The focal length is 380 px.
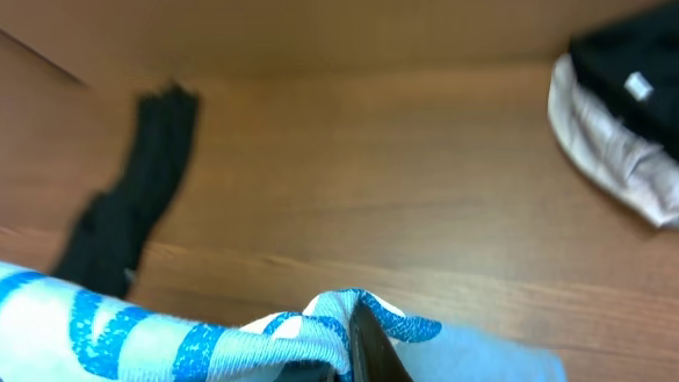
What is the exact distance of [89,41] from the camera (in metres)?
0.755

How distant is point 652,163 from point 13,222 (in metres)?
1.121

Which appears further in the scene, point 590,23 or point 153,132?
point 153,132

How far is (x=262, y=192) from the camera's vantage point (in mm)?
660

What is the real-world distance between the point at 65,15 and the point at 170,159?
12.64 inches

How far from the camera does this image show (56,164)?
841 millimetres

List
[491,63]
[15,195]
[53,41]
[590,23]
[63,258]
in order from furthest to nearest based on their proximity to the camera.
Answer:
[15,195], [53,41], [63,258], [491,63], [590,23]

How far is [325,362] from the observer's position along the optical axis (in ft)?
0.211

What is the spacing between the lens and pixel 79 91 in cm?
94.0

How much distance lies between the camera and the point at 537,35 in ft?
1.896

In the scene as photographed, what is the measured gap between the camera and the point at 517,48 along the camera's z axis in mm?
610

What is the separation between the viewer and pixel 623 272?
1.522 ft

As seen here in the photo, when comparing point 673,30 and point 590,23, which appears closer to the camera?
point 673,30

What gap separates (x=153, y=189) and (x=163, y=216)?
5.6cm

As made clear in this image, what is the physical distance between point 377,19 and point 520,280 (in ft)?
1.449

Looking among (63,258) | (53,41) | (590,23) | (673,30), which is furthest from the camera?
(53,41)

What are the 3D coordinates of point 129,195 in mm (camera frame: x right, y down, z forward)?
(-398, 9, 715)

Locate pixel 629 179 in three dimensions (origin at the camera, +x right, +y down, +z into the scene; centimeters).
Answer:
(35.5, -1.4, 45.2)

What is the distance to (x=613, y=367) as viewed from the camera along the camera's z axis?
1.404ft

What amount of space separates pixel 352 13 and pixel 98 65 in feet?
2.021

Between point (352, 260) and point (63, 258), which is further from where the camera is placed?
point (63, 258)

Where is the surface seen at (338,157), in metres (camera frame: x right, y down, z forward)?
(-0.002, -0.058, 0.650)

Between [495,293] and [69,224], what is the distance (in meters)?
0.790
